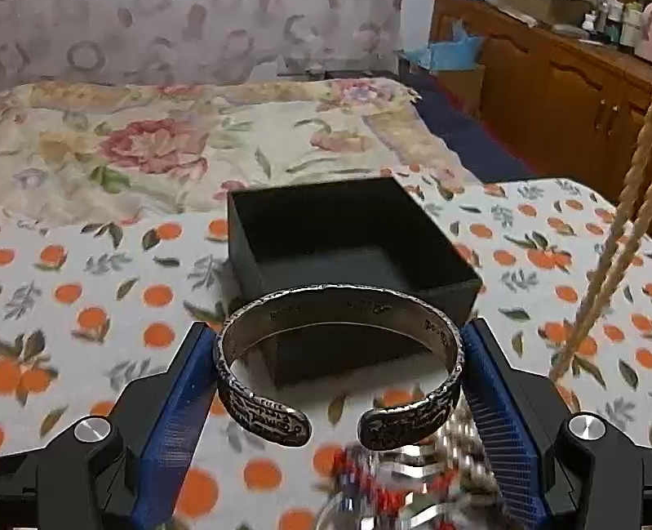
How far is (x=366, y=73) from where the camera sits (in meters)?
2.14

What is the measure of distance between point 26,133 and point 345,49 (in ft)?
4.96

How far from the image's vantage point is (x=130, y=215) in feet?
2.79

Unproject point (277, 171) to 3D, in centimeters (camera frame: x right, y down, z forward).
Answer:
(-10.5, -19.9, 105.4)

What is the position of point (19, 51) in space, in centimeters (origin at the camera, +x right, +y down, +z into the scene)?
(-128.3, -83.7, 165.2)

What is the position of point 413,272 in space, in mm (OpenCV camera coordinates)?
(63, 6, 362)

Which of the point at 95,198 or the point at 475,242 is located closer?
the point at 475,242

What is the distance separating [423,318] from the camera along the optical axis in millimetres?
135

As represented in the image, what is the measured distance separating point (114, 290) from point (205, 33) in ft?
6.22

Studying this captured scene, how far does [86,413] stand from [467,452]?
0.21m

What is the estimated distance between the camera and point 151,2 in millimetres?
1746

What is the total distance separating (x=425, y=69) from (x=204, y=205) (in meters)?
1.33

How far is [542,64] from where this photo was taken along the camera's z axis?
5.281ft

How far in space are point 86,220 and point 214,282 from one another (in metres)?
0.60

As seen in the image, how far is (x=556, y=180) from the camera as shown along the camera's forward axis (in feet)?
1.74

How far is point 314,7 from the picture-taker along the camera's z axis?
6.478ft

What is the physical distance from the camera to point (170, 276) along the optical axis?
0.35m

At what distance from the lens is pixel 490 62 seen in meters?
1.87

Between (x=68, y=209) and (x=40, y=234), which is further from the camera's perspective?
(x=68, y=209)

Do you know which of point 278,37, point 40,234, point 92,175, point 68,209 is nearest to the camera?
point 40,234

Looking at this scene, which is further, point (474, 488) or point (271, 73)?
point (271, 73)

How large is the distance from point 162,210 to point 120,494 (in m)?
0.86

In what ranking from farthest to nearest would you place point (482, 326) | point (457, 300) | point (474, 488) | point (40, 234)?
point (40, 234)
point (457, 300)
point (474, 488)
point (482, 326)
